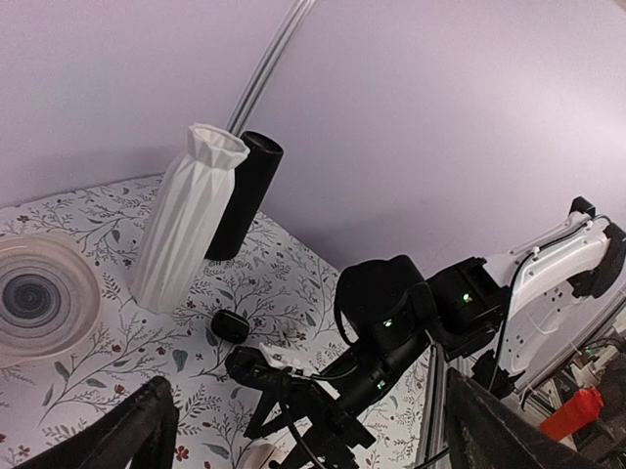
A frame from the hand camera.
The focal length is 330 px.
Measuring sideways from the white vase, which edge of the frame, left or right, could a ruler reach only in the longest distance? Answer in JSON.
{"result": "right"}
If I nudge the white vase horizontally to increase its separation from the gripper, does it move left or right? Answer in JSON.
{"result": "left"}
